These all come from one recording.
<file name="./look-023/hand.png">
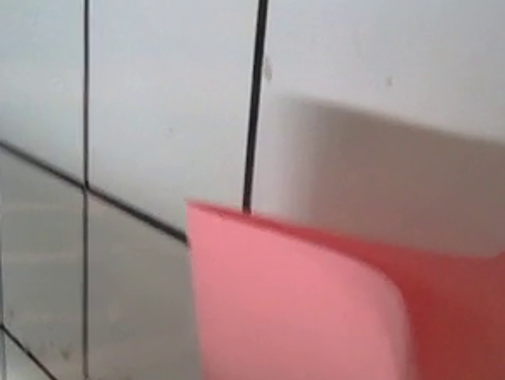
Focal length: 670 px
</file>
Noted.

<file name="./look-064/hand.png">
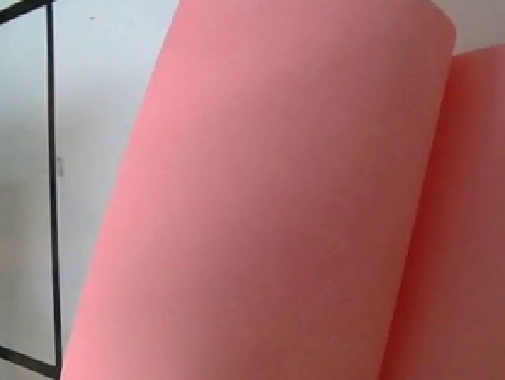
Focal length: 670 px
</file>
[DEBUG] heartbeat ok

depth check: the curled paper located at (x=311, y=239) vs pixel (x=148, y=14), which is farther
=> The farther one is pixel (x=148, y=14).
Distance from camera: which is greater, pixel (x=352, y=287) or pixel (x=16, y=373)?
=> Pixel (x=16, y=373) is further away.
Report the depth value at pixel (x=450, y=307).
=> Somewhere near 9.2 centimeters.
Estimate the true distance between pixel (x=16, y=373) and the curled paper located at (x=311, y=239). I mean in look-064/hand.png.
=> Approximately 14.0 centimeters.
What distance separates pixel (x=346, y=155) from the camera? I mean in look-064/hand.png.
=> That's 9.5 centimeters.
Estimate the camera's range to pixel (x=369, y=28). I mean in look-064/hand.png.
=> Estimated at 9.2 centimeters.
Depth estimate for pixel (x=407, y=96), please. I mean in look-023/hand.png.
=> Maybe 14.4 centimeters.
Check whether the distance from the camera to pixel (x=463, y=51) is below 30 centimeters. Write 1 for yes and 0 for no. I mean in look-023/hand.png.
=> 1
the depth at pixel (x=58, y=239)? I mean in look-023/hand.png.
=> Its depth is about 29.4 centimeters.
